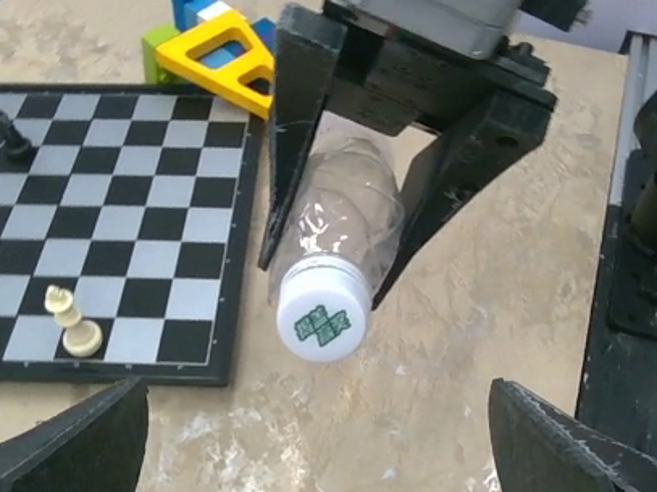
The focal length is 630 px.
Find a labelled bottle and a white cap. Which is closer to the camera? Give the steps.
Labelled bottle: pixel (338, 246), depth: about 22.1 cm
White cap: pixel (325, 310), depth: about 19.7 cm
Compare the depths: 19.7 < 22.1
Closer: white cap
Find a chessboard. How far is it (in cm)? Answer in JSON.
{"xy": [126, 210], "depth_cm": 50.6}
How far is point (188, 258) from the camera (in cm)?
47.8
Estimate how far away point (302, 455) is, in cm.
41.2
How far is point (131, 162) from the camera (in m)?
0.538
